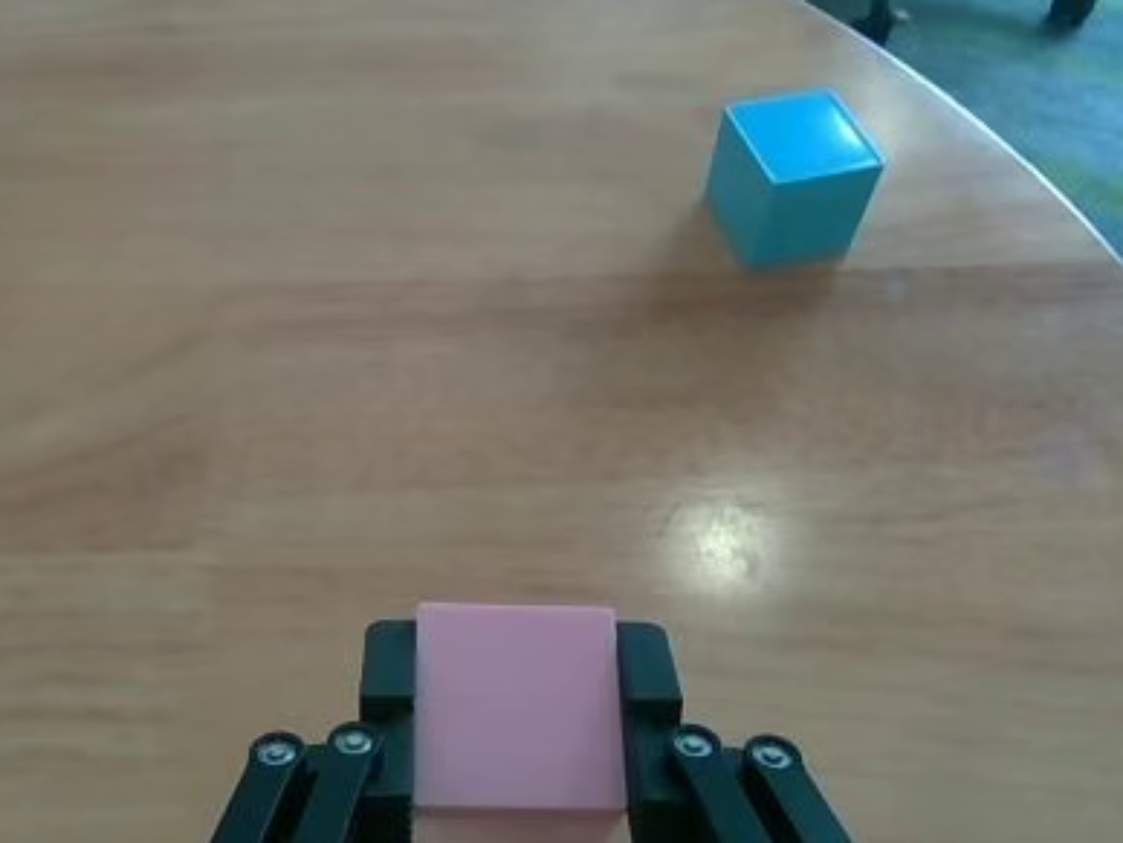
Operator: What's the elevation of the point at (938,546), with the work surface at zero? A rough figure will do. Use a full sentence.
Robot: The point at (938,546) is 0 centimeters above the work surface.
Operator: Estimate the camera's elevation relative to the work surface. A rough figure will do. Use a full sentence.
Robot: The camera is 21 centimeters above the work surface.
